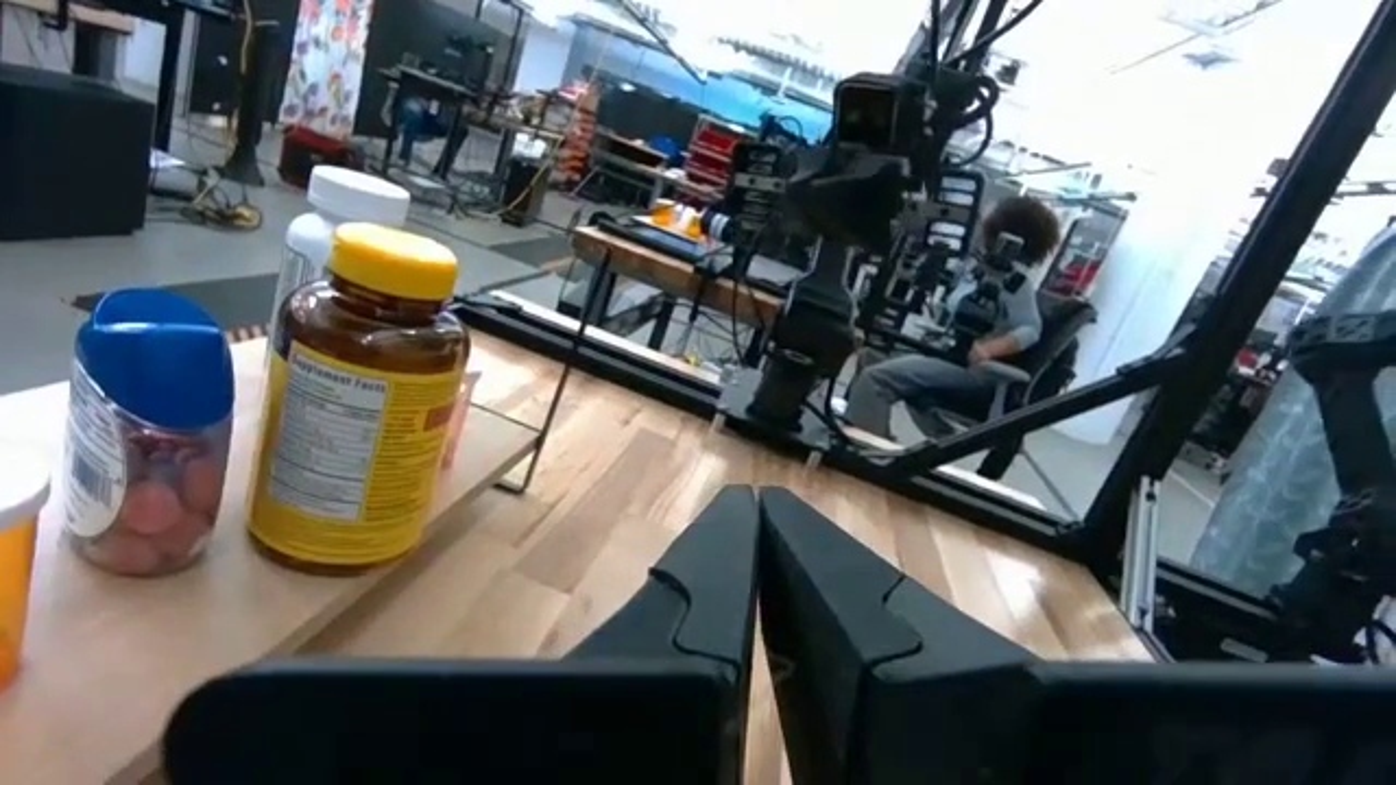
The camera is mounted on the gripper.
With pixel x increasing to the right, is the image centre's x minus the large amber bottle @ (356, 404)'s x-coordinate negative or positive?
Positive

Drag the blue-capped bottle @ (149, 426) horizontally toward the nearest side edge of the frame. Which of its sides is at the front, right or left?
Left

